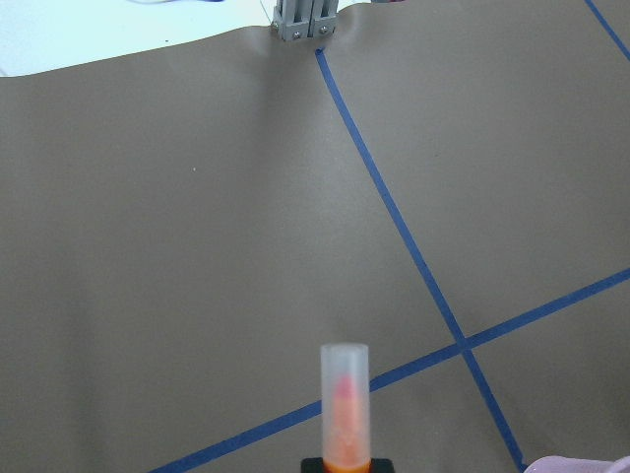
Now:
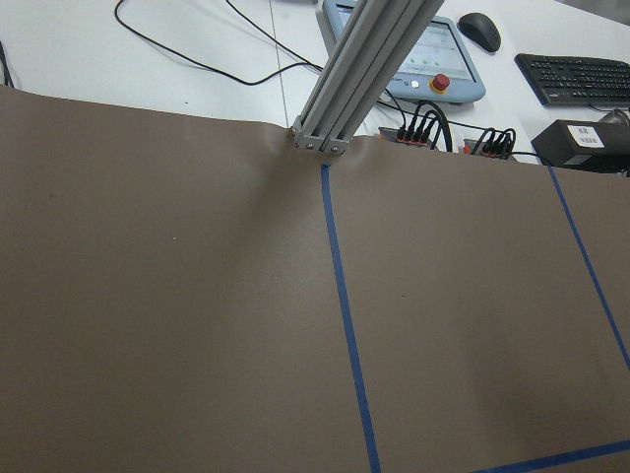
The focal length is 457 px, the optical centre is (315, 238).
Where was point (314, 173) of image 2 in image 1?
[310, 62]
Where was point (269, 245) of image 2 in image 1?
[286, 148]
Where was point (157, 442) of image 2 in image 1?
[239, 350]
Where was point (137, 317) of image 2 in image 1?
[185, 249]
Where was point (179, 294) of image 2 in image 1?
[216, 217]
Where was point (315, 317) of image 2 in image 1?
[352, 202]
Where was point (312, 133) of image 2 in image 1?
[294, 19]
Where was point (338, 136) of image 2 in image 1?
[322, 13]
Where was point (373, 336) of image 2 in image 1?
[416, 203]
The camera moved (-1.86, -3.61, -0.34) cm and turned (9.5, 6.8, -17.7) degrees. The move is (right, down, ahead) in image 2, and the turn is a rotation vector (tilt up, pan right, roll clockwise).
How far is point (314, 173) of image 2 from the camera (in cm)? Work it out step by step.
In image 1: (310, 62)
Lens distortion: small
Without the rotation = (310, 62) rotated by (-9.5, -6.8, 17.7) degrees = (298, 142)
Parallax in y = 142 - 173 = -31 px
Pixels from centre = 142 - 238 = -96 px
Depth = (focal length * move down - pixels from centre * move ahead) / parallax = (457 * (-3.61) - (-96) * (-0.34)) / (-31) = (-1649.77 - 32.64) / (-31) = -1682.41 / (-31) = 54.3 cm
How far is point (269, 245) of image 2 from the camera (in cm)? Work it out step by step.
In image 1: (286, 148)
Lens distortion: small
Without the rotation = (286, 148) rotated by (-9.5, -6.8, 17.7) degrees = (250, 210)
Parallax in y = 210 - 245 = -35 px
Pixels from centre = 210 - 238 = -28 px
Depth = (focal length * move down - pixels from centre * move ahead) / parallax = (457 * (-3.61) - (-28) * (-0.34)) / (-35) = (-1649.77 - 9.52) / (-35) = -1659.29 / (-35) = 47.4 cm
